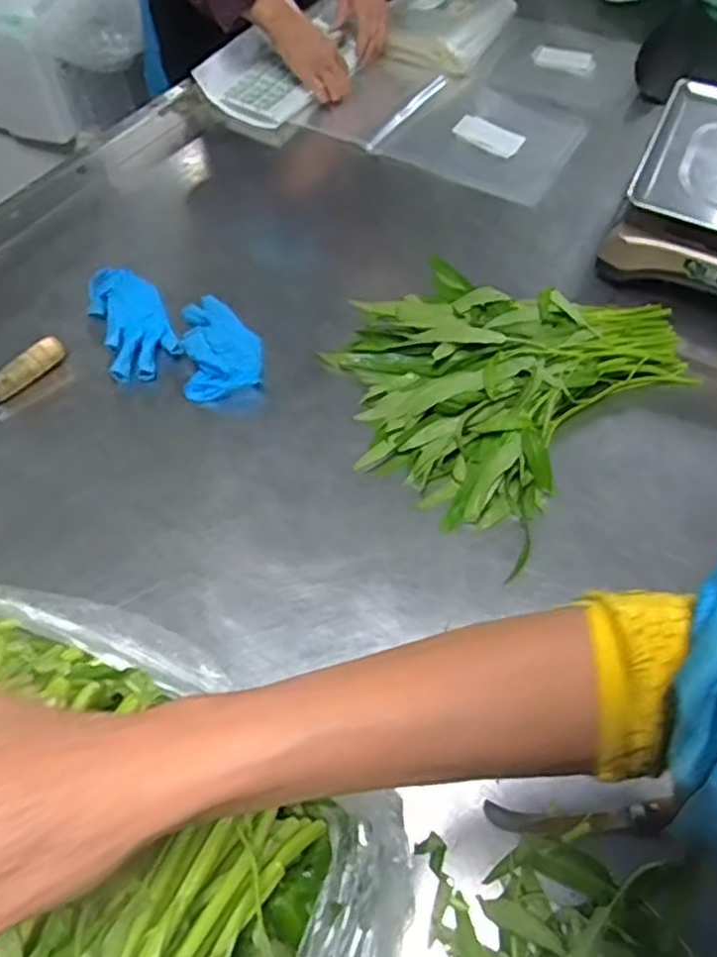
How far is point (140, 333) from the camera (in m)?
0.807
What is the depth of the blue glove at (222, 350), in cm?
81.3
